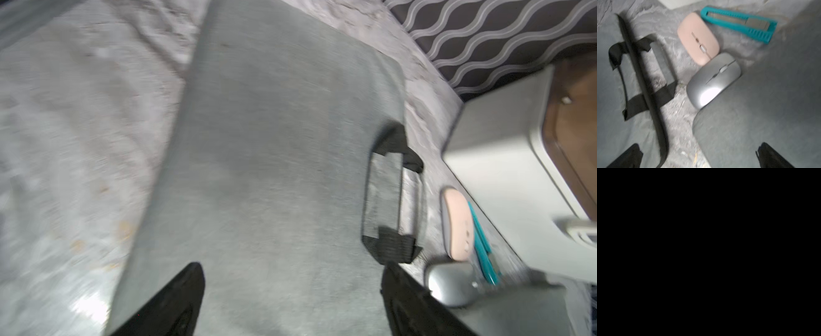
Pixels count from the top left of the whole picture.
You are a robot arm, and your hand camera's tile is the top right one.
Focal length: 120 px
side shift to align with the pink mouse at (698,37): Left: 1.0cm.
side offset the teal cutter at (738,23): Right: 5.8cm.
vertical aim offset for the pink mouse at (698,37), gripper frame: Up: 6.0cm.
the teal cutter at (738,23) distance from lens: 20.0cm.
